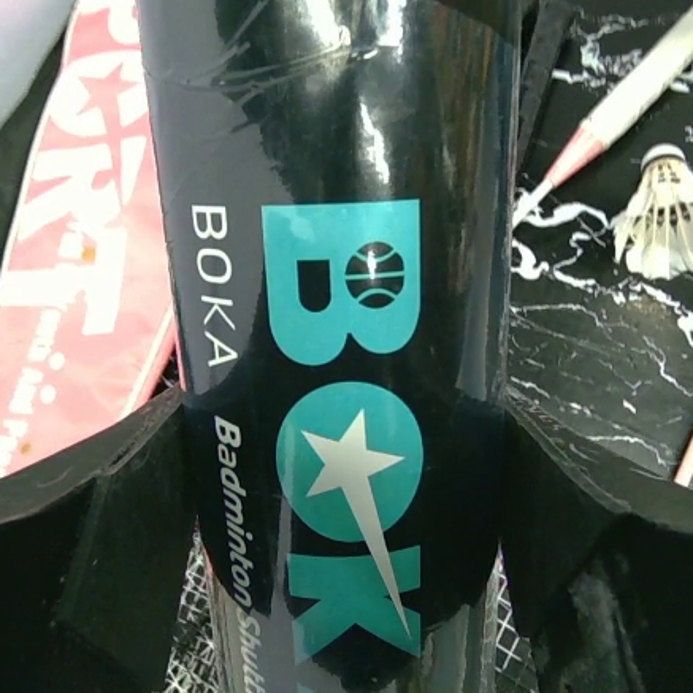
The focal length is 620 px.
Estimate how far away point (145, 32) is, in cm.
9.5
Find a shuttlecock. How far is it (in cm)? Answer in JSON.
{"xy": [674, 229], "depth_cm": 38.9}
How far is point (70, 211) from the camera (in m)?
0.489
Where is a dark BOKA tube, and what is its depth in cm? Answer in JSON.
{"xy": [332, 73], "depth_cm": 8.3}
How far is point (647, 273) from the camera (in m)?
0.386
